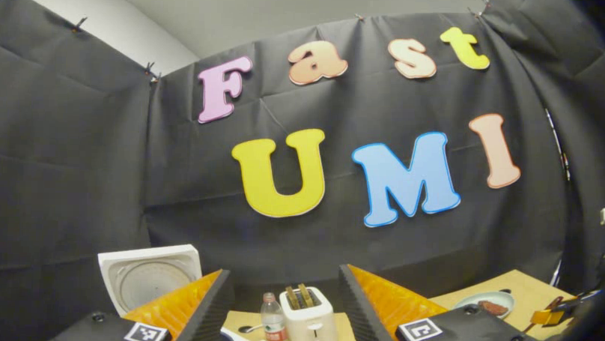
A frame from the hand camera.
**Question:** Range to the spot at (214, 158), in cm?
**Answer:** 93 cm

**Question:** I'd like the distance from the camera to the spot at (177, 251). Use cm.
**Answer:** 48 cm

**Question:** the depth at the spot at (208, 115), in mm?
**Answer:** 1006 mm

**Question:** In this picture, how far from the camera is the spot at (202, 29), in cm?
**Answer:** 229 cm

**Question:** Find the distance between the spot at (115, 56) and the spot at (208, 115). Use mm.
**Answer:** 748 mm

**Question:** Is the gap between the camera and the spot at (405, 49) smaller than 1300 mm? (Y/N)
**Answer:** Y

